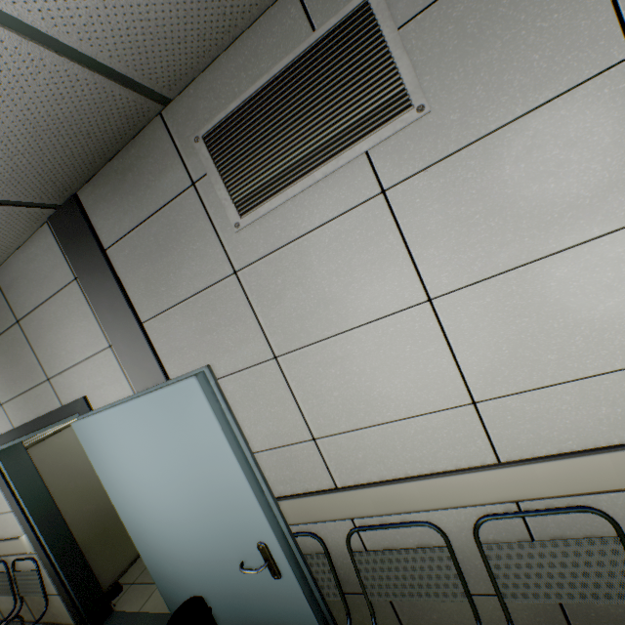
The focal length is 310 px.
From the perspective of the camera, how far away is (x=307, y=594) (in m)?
1.66

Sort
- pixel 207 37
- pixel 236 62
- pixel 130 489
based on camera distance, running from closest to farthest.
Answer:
1. pixel 207 37
2. pixel 236 62
3. pixel 130 489

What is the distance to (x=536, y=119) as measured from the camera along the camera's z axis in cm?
106

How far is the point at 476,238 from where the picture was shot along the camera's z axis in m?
1.20

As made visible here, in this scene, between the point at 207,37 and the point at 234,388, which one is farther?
the point at 234,388

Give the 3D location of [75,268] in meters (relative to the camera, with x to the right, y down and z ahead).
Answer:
(-1.49, -0.28, 1.97)

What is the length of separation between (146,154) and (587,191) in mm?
1930

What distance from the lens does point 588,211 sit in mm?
1070

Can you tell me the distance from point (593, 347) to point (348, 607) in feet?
5.87

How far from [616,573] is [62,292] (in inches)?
127

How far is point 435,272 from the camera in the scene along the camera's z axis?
1281mm

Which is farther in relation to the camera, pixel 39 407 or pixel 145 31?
pixel 39 407

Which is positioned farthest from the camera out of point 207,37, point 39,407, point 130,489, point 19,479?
point 19,479

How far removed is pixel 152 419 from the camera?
1.81 m

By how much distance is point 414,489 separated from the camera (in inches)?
58.4

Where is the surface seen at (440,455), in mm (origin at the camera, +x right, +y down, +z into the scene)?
(596, 663, 1449)

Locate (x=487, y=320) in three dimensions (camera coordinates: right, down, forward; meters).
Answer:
(0.70, 0.03, 1.25)

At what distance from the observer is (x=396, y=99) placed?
1.17 meters

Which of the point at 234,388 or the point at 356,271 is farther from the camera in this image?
the point at 234,388

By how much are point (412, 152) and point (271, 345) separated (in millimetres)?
1077

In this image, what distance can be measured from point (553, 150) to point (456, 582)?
1861 millimetres

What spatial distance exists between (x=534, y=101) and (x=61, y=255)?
260 cm

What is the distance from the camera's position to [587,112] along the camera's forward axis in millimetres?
1016
